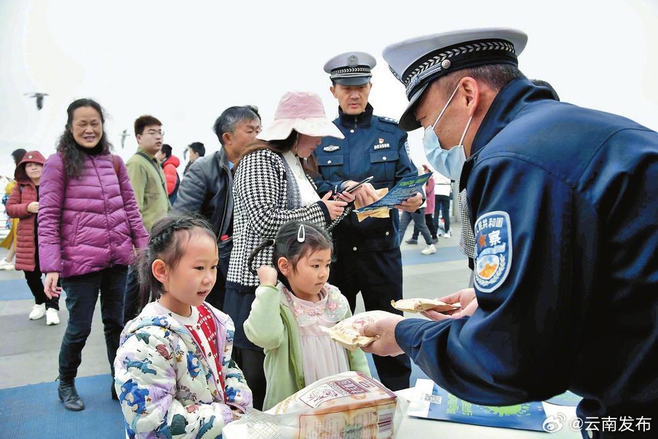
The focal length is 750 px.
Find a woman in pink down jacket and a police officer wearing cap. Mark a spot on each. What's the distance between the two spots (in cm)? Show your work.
Woman in pink down jacket: pixel (87, 235), depth ~ 384.1 cm
Police officer wearing cap: pixel (349, 168), depth ~ 384.3 cm
Difference in the image plane ~ 139.0 cm
Depth difference = 384.3 - 384.1 = 0.2 cm
Straight-line distance = sqrt(difference in the image plane**2 + depth difference**2) = sqrt(139.0**2 + 0.2**2) = 139.0 cm
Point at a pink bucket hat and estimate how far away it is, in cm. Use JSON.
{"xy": [300, 118], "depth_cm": 332.8}
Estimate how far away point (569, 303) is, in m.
1.80
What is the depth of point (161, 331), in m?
2.43
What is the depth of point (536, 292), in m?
1.80
